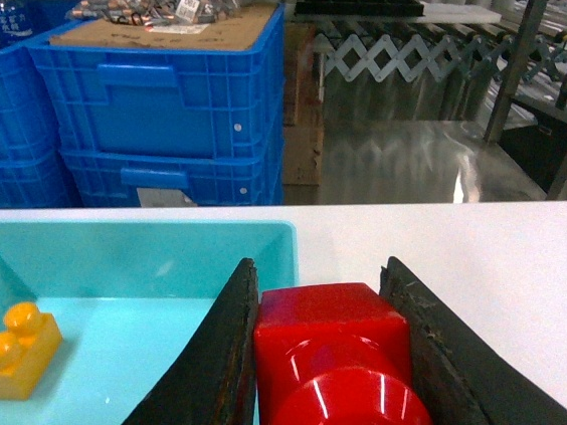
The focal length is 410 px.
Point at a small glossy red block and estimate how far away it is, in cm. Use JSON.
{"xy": [332, 342], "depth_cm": 7.7}
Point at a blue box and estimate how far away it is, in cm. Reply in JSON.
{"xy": [198, 103], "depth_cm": 55.6}
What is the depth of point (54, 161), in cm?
62.2
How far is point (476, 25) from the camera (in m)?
1.51
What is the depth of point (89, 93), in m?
0.56
